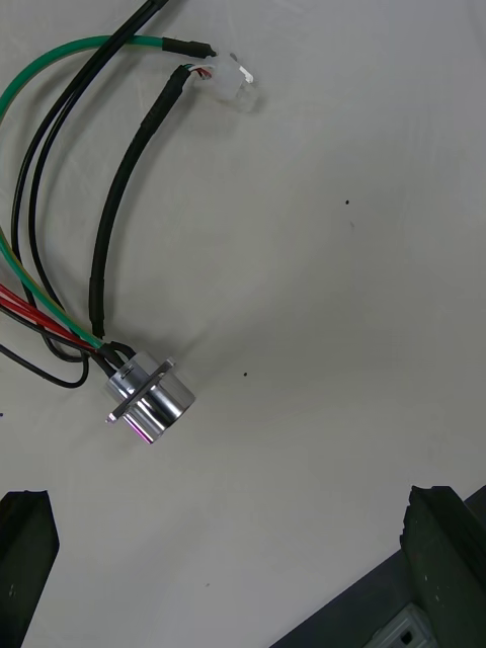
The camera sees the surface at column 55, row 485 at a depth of 17.1 cm.
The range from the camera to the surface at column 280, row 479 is 19.8 cm.
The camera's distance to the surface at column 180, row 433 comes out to 17.9 cm.
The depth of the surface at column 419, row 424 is 20.9 cm.
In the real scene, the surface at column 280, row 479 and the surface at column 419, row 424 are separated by 7.9 cm, point to point.
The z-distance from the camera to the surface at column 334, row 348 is 18.5 cm.
